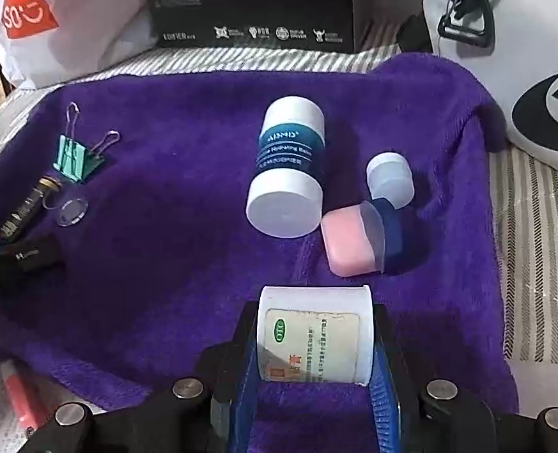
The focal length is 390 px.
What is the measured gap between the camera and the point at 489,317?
0.409 feet

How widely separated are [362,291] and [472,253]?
0.225 feet

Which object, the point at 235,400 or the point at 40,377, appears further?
the point at 40,377

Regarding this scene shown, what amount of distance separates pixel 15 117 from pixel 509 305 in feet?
1.604

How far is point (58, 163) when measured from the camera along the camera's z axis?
0.884ft

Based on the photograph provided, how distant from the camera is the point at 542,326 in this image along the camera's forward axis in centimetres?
15.0

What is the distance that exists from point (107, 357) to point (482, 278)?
17.3 centimetres

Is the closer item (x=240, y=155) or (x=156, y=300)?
(x=156, y=300)

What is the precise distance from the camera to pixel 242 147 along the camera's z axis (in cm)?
24.7

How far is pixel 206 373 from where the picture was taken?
89 millimetres

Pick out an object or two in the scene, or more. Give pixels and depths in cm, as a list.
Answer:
- white labelled jar crosswise (314,330): 10.1 cm

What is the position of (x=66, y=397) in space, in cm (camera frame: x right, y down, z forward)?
(-11.0, 8.7, 16.6)

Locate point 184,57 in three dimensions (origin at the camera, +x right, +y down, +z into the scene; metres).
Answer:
(-0.098, -0.169, 0.364)

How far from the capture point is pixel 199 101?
262 millimetres

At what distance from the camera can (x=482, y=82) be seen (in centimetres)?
19.9

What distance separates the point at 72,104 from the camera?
279 millimetres

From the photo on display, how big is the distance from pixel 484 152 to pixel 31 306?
10.47 inches

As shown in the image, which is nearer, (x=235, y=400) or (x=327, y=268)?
(x=235, y=400)
